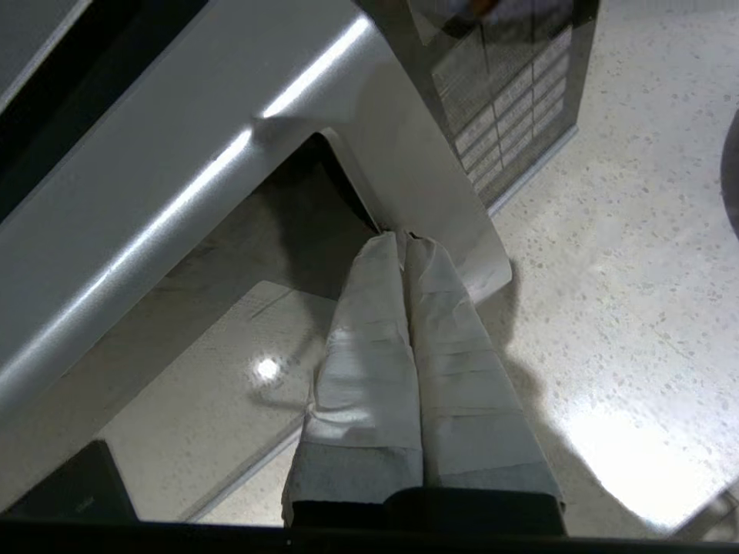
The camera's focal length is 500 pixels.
please estimate depth for the spot at pixel (657, 221)
(in centimeters)
about 32.5 cm
How far is the spot at pixel (626, 271) to the spot at pixel (720, 116)? (in centimeters)
about 11.6 cm
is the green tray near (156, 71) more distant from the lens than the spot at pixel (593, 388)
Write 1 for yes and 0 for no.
I can't spot any green tray.
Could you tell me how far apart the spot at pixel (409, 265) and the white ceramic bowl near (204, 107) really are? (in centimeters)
I can't find the white ceramic bowl in this picture.
